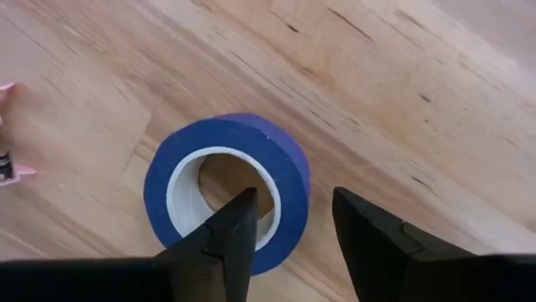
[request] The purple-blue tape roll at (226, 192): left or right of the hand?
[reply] Left.
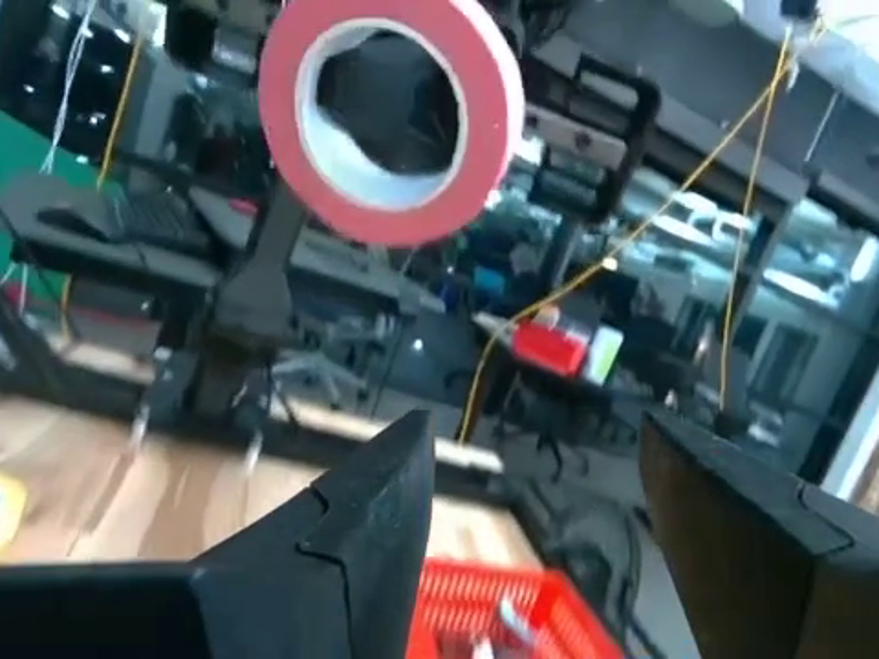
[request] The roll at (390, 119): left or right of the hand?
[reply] Left.
